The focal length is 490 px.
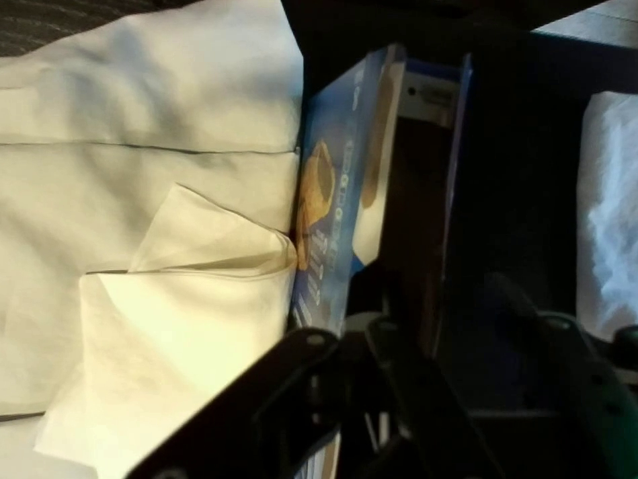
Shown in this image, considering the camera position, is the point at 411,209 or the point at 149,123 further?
the point at 149,123

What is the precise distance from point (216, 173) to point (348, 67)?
0.359 feet

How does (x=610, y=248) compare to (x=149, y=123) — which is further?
(x=610, y=248)

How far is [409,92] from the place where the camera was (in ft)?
0.50

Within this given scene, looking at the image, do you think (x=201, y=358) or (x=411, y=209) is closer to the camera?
(x=411, y=209)

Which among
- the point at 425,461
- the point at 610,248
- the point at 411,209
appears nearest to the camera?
the point at 425,461

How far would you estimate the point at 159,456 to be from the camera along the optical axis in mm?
87

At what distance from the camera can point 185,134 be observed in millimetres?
281

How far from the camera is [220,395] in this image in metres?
0.10

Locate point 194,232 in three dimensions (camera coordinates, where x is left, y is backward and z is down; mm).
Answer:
(69, -283, -4)

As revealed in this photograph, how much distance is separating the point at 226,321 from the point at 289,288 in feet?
0.13

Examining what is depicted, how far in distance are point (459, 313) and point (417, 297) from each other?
0.743 ft

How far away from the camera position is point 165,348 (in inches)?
11.17

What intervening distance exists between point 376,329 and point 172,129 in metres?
0.20

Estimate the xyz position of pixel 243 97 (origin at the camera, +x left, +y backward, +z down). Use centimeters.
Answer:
(4.3, -28.5, -8.1)

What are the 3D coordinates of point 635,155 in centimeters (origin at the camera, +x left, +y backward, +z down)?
(-23.6, -35.1, -6.3)

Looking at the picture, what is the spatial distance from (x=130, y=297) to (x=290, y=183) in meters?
0.11

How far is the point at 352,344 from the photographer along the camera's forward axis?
0.13 metres

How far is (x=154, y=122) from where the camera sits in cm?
27.6

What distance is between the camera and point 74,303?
0.28 m

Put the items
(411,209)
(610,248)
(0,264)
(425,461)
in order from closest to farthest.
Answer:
1. (425,461)
2. (411,209)
3. (0,264)
4. (610,248)

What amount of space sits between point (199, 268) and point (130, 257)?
0.121 ft

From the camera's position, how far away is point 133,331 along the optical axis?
0.921 ft
